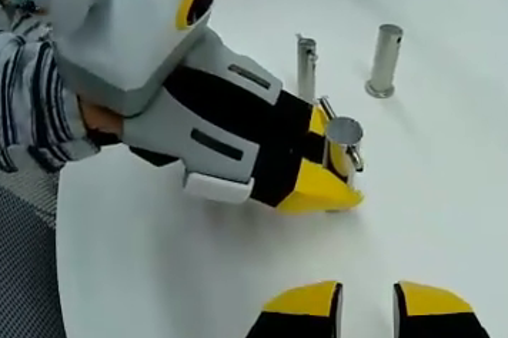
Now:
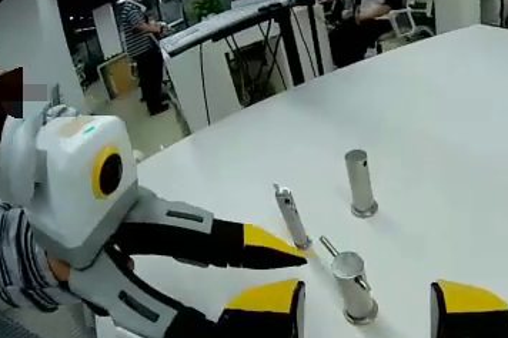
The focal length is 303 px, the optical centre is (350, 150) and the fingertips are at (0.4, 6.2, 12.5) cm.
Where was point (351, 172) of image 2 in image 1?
[381, 45]
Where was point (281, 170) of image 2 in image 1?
[305, 29]
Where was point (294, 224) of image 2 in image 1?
[306, 76]
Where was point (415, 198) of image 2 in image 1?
[432, 96]
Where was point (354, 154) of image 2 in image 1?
[390, 28]
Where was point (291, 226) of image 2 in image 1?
[302, 76]
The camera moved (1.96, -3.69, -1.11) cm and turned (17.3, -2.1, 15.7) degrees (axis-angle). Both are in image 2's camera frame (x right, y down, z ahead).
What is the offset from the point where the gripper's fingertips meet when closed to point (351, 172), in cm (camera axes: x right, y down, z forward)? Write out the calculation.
Match in image 1: (381, 45)
Lens distortion: too large to triangulate
Depth by eye ≈ 26.5 cm
Right of the camera = (x - centre x) × depth / focal length = (351 - 350) × 26.5 / 303 = 0.1 cm
Down from the camera = (y - centre y) × depth / focal length = (172 - 150) × 26.5 / 303 = 1.9 cm
From the fingertips = (right, down, depth) - fingertips = (0.1, 1.9, 26.5) - (0.4, 6.2, 12.5) = (-0.3, -4.3, 14.0) cm
Would the fingertips close on that exact spot? no
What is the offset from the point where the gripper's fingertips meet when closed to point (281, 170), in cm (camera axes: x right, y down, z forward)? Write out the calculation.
Match in image 1: (305, 29)
Lens distortion: too large to triangulate
Depth by eye ≈ 37.3 cm
Right of the camera ≈ -8.7 cm
Down from the camera ≈ 2.5 cm
From the fingertips = (right, down, depth) - fingertips = (-8.7, 2.5, 37.3) - (0.4, 6.2, 12.5) = (-9.1, -3.7, 24.8) cm
Would the fingertips close on that exact spot? no
